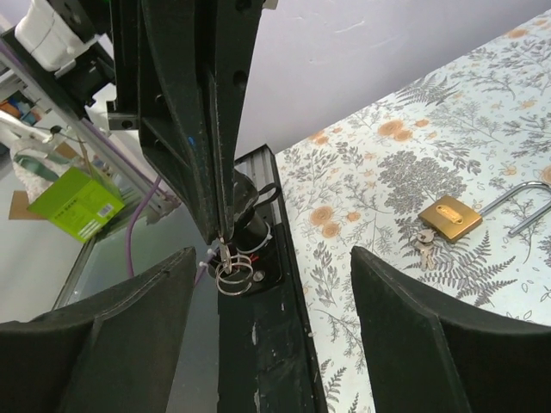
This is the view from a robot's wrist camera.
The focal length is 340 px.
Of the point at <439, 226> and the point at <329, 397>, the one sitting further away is the point at <439, 226>.
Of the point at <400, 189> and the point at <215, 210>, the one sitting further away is the point at <400, 189>.
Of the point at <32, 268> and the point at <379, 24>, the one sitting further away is the point at <32, 268>.
